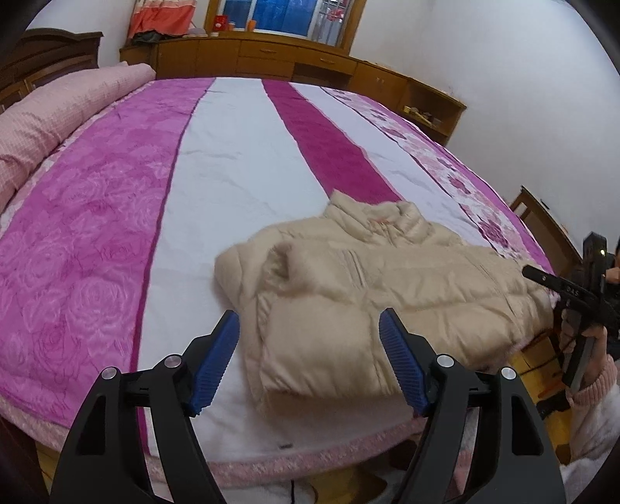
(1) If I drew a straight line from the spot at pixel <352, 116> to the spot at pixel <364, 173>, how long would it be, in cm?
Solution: 51.4 cm
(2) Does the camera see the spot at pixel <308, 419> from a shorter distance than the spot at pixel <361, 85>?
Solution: yes
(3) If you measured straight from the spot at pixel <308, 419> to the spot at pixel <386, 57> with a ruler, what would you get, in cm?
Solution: 313.5 cm
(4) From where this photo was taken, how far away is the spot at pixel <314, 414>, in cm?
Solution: 19.4 cm
